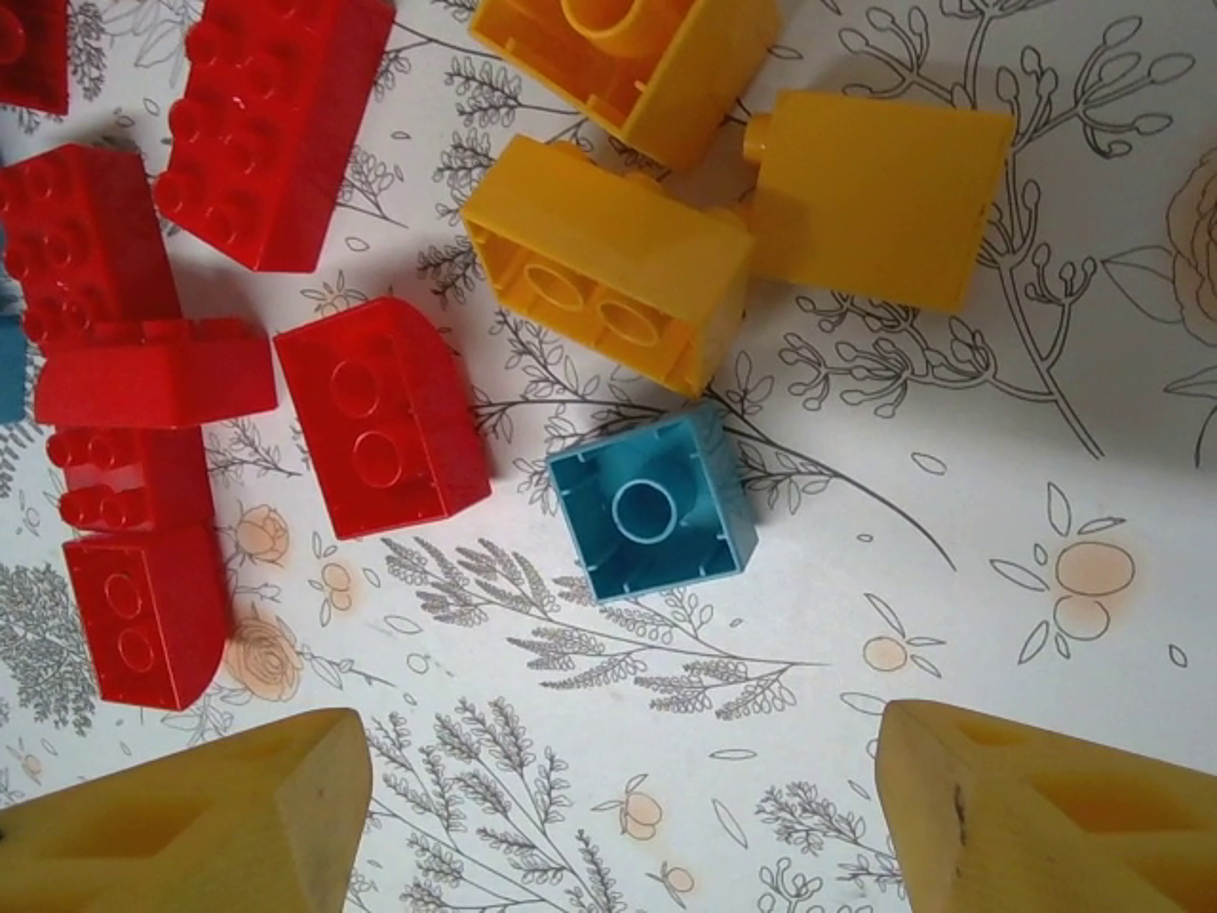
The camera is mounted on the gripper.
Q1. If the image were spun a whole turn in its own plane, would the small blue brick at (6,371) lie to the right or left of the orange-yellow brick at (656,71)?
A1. left

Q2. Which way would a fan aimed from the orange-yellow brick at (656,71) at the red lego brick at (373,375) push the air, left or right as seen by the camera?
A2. left

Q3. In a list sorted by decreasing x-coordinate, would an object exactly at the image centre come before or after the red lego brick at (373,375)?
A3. before

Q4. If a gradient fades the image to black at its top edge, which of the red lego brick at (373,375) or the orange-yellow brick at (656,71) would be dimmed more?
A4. the orange-yellow brick

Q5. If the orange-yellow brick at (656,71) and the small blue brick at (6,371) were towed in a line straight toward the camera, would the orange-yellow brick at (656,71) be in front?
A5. yes

